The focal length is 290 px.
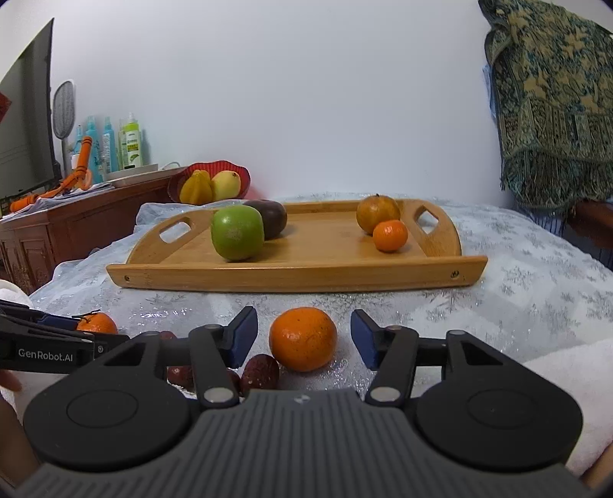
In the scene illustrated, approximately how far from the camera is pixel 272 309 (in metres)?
0.225

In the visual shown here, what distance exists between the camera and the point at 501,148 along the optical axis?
59.7cm

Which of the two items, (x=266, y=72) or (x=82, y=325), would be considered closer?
(x=82, y=325)

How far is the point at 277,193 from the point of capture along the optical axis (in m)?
0.815

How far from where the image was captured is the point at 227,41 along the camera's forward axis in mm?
685

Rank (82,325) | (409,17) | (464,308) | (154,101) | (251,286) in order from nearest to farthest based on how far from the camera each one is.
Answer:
1. (82,325)
2. (464,308)
3. (251,286)
4. (409,17)
5. (154,101)

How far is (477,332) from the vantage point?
0.545 feet

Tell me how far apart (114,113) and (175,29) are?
399 millimetres

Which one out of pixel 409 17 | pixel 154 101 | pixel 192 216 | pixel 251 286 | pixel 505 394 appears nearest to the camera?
pixel 505 394

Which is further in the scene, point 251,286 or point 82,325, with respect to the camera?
point 251,286

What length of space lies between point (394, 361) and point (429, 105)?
2.503 feet

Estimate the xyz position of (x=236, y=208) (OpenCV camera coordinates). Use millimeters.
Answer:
(-68, -36, 280)

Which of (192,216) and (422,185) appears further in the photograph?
(422,185)

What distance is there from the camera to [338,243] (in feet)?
1.057

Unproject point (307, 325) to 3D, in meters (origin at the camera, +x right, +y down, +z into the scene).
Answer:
(0.002, 0.043, 0.149)

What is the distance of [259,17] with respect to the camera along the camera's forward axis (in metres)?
0.643

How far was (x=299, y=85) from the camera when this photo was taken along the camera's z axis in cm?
70.0

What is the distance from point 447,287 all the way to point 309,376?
14.3 centimetres

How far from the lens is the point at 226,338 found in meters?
0.095

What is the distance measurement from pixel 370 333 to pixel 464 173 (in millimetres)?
749

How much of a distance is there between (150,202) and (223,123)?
0.326 m

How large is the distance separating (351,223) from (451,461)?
1.194 feet

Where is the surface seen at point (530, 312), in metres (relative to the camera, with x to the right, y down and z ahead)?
(0.182, 0.055, 0.170)
